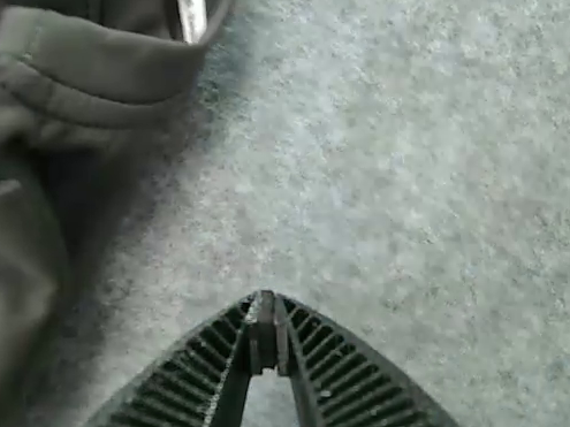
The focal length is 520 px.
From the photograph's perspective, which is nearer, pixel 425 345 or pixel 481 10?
pixel 425 345

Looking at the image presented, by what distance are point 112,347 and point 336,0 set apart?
0.135 meters

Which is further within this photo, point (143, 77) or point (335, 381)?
point (143, 77)

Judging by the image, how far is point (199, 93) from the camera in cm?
17.2

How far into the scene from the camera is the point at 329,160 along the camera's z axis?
17.1cm

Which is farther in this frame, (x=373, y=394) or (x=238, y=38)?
(x=238, y=38)

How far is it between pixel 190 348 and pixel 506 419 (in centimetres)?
10.8

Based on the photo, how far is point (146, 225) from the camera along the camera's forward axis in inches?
6.38

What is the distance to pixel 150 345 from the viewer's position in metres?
0.155

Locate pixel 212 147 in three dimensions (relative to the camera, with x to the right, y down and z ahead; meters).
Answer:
(-0.023, -0.021, 0.169)

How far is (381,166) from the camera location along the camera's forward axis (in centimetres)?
17.3

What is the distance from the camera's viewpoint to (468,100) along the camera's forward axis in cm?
18.0

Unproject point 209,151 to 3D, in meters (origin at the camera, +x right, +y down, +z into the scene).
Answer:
(-0.024, -0.020, 0.169)

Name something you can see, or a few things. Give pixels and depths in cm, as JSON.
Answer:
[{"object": "crumpled dark grey shirt", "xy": [13, 134], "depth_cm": 12.9}]

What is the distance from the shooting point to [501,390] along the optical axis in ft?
0.528

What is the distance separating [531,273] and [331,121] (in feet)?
0.270

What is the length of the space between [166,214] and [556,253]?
0.128 meters

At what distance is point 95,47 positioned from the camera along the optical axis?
130mm
